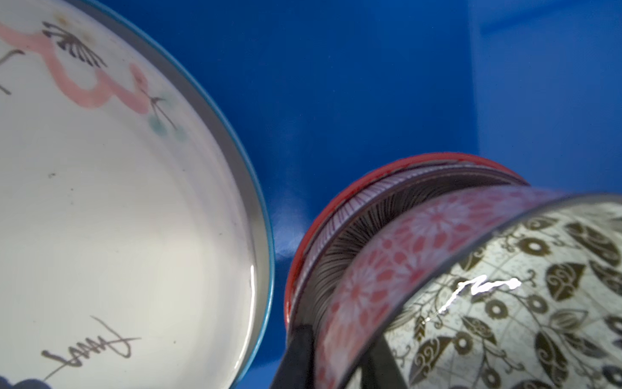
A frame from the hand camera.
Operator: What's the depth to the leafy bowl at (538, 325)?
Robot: about 11.3 centimetres
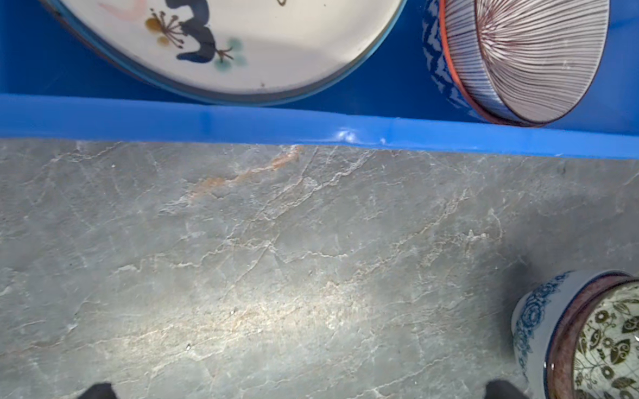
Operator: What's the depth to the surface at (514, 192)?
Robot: about 32.0 centimetres
